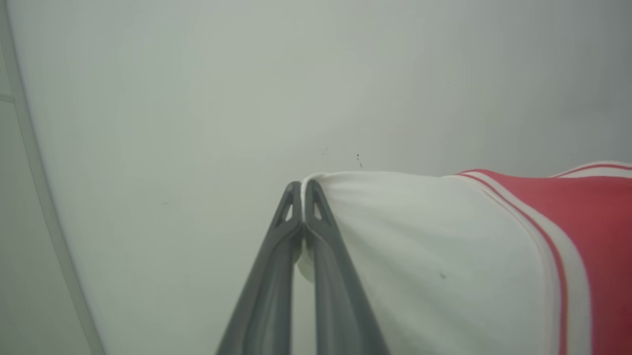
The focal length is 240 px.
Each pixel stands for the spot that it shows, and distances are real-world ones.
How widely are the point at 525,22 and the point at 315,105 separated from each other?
2.161 ft

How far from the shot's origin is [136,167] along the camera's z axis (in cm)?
55.5

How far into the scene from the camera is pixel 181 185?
1.919ft

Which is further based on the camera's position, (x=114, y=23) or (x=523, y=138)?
(x=523, y=138)

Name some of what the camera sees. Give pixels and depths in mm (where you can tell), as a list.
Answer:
- white sleeve (419, 246)
- pale plain wall (247, 98): 582 mm

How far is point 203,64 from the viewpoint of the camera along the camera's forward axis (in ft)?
1.83

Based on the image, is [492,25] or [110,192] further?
[492,25]

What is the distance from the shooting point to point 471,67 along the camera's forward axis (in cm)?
65.3

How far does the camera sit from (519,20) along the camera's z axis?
664mm

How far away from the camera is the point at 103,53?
0.53 m

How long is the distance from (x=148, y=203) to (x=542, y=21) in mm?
1183

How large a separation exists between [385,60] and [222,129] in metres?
0.46

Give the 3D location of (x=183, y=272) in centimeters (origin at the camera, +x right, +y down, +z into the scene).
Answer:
(-32.6, 25.3, 59.4)

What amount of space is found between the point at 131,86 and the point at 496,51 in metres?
0.95

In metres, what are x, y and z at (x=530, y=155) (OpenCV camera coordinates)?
(0.586, -0.042, 0.644)

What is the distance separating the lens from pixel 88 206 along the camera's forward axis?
0.56 meters

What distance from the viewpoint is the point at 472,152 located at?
2.096 ft
